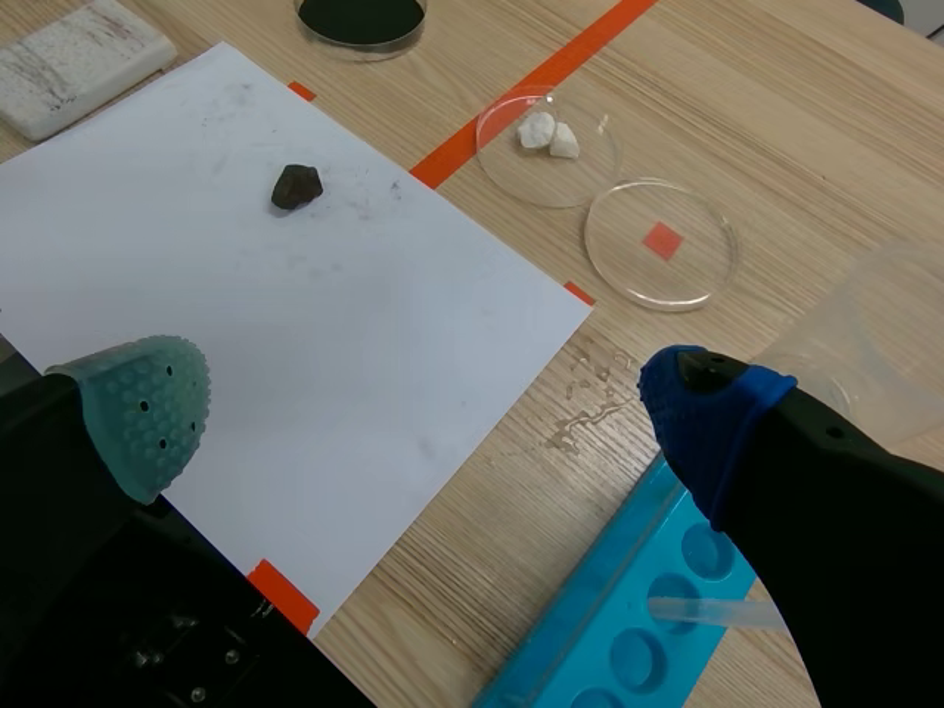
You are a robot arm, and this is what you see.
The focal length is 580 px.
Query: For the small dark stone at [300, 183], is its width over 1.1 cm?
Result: Yes
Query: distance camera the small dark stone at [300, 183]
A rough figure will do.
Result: ~31 cm
